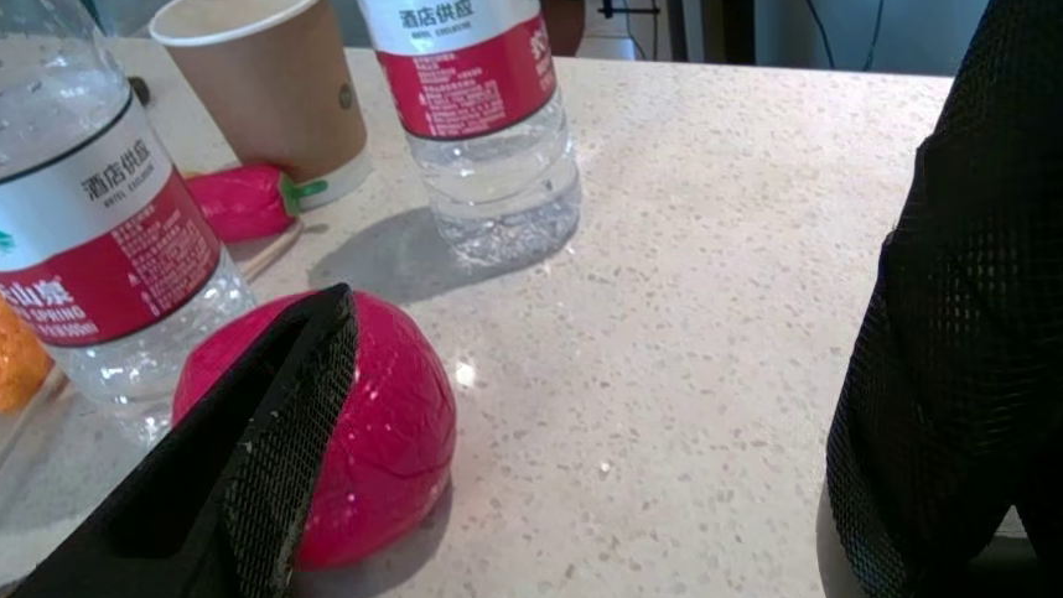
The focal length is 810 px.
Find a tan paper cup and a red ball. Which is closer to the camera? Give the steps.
Tan paper cup: pixel (262, 71), depth ~ 34.6 cm
Red ball: pixel (385, 445), depth ~ 21.1 cm
Comparison: 21.1 < 34.6
Closer to the camera: red ball
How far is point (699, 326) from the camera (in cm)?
29.9
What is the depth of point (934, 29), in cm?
147.4
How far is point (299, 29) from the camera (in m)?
0.34
